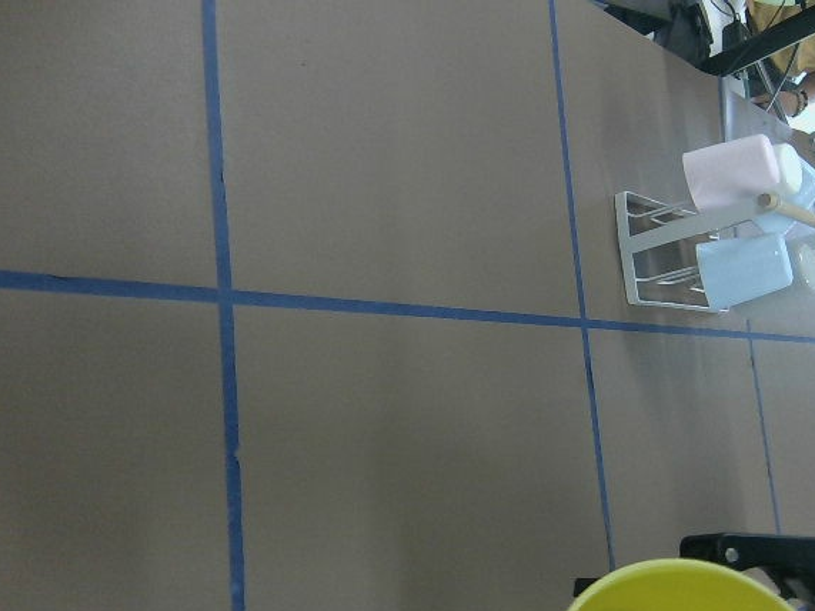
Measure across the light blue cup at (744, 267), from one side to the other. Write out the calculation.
Actual size ≈ 6.5 cm
Edge pixels: (737, 238), (753, 299)
Size in the image = √((753 - 737)² + (299 - 238)²) = 63 px
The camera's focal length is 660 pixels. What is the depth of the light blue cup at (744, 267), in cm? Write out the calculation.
Depth = focal length · actual size / size in the image = 660 · 6.5 / 63 = 68.1 cm
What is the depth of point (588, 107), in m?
0.775
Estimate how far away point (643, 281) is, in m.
0.783
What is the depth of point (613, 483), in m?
0.697
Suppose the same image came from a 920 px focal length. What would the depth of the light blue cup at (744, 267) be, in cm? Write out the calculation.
Depth = focal length · actual size / size in the image = 920 · 6.5 / 63 = 94.9 cm
